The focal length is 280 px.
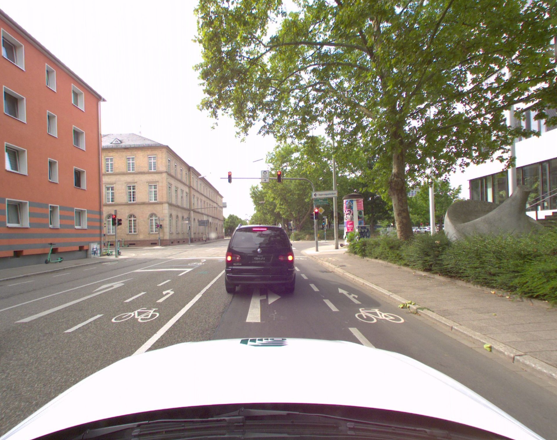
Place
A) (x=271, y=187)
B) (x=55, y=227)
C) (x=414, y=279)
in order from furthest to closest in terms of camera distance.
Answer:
(x=271, y=187)
(x=55, y=227)
(x=414, y=279)

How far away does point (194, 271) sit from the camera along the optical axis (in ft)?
35.8

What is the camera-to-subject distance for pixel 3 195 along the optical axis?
12.9 metres

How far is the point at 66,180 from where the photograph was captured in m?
17.3

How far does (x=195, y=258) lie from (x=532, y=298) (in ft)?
49.5

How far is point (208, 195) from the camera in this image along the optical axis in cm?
6689

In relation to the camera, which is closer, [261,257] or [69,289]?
[261,257]

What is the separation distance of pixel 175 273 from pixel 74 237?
1210cm

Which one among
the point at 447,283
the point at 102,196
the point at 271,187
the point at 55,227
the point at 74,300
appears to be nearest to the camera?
the point at 74,300

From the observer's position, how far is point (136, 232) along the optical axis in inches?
1493

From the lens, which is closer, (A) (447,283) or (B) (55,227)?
(A) (447,283)

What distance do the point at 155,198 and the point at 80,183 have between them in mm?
25127

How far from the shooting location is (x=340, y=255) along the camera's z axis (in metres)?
16.3

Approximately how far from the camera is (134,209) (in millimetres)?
37464

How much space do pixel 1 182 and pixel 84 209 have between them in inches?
252

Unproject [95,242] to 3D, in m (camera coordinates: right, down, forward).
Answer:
(-13.71, 1.62, 20.06)

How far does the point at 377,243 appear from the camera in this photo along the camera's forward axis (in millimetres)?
13462

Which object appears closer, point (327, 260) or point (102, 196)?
point (327, 260)

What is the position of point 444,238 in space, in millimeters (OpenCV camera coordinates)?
(4611, 537, 8280)

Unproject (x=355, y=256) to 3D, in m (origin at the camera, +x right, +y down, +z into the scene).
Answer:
(3.89, 1.87, 14.82)

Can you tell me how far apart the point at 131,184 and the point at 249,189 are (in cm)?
3074

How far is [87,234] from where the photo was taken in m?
19.2

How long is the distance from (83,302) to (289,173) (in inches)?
1540
